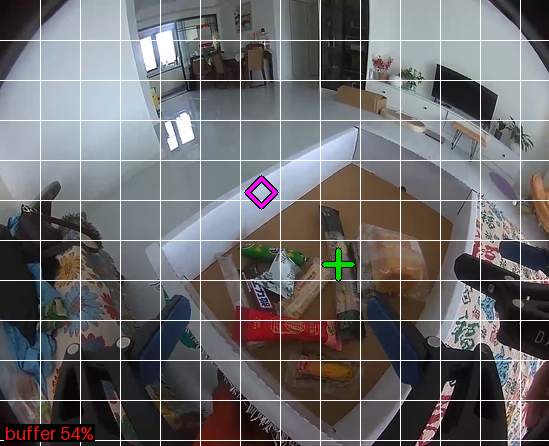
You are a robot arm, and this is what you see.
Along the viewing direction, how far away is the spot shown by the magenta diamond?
approximately 12.0 inches
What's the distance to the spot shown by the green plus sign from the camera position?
approximately 11.3 inches
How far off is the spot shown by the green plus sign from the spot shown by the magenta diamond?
approximately 6.0 inches
